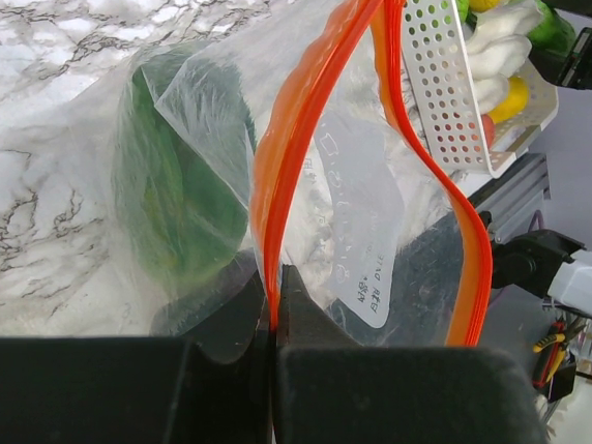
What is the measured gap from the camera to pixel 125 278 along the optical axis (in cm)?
31.7

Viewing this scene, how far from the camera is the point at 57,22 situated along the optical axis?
0.273 m

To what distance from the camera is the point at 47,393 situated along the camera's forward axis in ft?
0.102

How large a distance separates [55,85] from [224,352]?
0.927 feet

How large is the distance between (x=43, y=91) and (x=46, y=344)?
298 mm

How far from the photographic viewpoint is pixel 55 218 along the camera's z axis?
0.283 metres

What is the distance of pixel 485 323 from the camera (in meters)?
0.670

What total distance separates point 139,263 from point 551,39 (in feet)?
1.609

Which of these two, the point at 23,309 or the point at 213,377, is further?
the point at 23,309

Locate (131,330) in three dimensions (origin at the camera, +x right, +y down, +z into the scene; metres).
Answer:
(-0.132, 0.087, 0.324)

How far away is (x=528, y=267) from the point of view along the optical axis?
481 millimetres

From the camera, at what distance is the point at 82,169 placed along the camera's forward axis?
0.291 metres

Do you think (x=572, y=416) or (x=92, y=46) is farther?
(x=572, y=416)

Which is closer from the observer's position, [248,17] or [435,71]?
[248,17]

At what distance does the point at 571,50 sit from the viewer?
0.427 m

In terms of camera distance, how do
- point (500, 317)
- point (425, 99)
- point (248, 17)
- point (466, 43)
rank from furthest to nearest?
point (500, 317), point (425, 99), point (466, 43), point (248, 17)

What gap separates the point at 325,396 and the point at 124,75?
32.5 cm

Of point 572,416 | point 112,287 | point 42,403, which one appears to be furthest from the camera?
point 572,416

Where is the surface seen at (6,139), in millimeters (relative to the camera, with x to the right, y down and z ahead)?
(-189, -54, 262)

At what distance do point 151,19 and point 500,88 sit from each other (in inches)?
15.48

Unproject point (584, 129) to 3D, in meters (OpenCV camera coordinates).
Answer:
(0.484, -0.155, 0.673)

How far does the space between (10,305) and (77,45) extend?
0.186 meters

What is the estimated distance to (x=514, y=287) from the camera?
723mm
